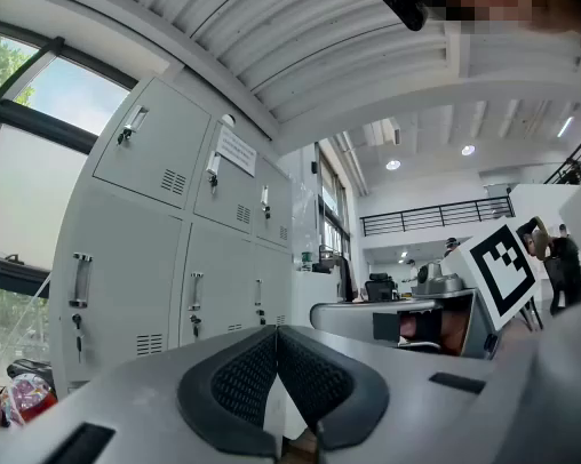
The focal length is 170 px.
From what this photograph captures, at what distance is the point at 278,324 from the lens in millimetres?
740

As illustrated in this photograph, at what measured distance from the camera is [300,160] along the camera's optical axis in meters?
2.439

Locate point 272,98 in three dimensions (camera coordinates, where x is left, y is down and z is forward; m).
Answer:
(0.148, -1.338, 1.496)

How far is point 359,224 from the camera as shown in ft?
19.942

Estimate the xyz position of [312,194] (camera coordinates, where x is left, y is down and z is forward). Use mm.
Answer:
(-186, -307, 1419)

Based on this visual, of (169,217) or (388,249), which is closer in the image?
(169,217)

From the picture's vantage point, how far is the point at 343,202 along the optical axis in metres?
5.875

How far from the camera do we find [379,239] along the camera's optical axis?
5.783m

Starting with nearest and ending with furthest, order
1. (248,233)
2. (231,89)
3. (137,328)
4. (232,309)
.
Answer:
(137,328) < (232,309) < (248,233) < (231,89)

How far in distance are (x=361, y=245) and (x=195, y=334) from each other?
623.5 centimetres

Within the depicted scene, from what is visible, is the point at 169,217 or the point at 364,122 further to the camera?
the point at 364,122

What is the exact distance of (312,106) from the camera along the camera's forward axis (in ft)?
5.145

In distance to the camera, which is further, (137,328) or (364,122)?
(364,122)

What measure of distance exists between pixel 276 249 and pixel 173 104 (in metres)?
0.719

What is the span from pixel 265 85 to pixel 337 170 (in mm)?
4363

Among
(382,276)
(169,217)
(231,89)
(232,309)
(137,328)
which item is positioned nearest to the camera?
(137,328)

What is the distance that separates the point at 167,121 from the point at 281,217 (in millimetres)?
653

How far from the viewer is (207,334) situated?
1.422 ft

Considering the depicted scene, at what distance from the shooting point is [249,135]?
1.515 m

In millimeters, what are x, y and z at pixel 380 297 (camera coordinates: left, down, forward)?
(-1647, 1169, 2870)

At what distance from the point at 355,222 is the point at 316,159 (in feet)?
10.671

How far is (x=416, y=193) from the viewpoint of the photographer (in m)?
5.304

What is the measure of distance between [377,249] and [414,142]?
11.884 ft
